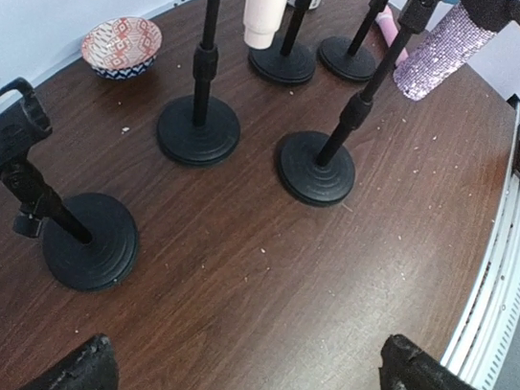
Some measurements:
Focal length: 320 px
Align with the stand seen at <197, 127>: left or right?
Left.
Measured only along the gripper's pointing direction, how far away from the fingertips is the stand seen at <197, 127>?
13.2 inches.
